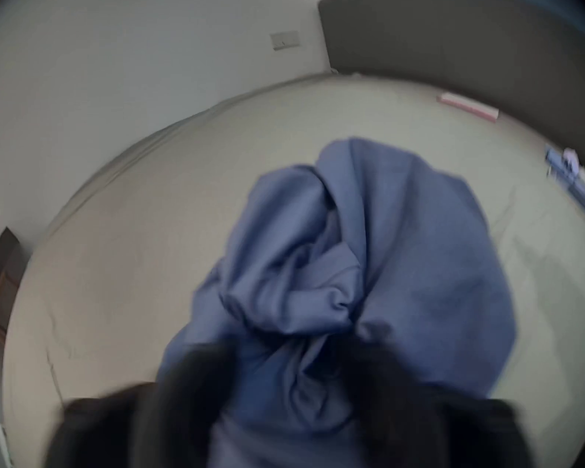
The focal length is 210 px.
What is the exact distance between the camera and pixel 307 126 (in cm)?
41.3

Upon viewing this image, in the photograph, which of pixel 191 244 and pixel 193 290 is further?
pixel 191 244

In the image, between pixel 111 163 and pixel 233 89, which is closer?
pixel 111 163

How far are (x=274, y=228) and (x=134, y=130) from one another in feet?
3.653

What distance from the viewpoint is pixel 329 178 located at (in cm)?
19.6

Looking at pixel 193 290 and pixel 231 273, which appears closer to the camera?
pixel 231 273

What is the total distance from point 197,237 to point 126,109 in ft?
3.356

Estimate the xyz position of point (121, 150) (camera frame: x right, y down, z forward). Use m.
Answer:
(-0.867, -0.442, 0.792)

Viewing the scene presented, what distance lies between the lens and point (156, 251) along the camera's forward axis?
9.67 inches

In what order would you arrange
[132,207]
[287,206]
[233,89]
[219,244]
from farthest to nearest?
[233,89], [132,207], [219,244], [287,206]

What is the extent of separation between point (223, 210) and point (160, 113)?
967 millimetres

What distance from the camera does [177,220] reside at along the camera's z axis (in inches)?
11.01

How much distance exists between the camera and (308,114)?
18.54 inches

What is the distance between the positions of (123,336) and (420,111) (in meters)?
0.715

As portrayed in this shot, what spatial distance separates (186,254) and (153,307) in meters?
0.074

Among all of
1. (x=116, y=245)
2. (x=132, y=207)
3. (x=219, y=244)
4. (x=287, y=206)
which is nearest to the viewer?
(x=287, y=206)

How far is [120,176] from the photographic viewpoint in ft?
1.799

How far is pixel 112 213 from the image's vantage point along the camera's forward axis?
37.0 cm

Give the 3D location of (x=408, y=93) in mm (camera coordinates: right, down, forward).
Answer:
(393, -482, 546)

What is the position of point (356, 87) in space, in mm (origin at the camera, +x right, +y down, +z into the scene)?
(236, -543, 640)

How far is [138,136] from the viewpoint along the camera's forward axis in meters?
0.806

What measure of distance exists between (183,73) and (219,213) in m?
1.001

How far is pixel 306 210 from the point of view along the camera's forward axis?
17.5cm
